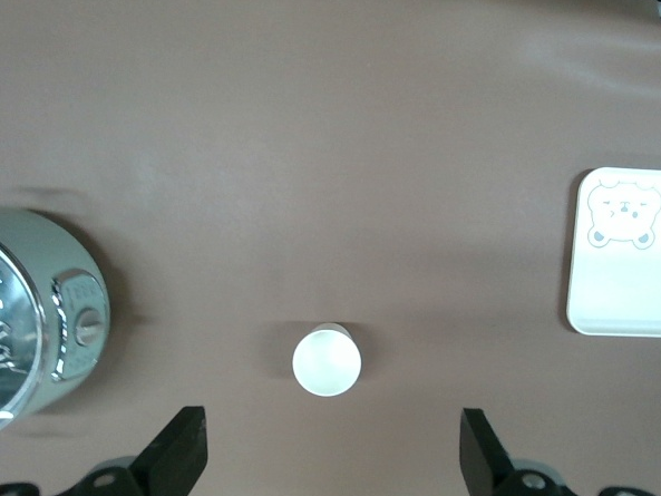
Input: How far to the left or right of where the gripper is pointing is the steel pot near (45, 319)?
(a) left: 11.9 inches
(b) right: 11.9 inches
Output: a
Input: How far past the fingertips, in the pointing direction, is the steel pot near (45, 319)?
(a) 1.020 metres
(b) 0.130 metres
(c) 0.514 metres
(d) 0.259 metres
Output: d
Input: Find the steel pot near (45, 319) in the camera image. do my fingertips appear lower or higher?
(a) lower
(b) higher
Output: a
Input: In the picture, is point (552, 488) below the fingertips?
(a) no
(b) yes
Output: b
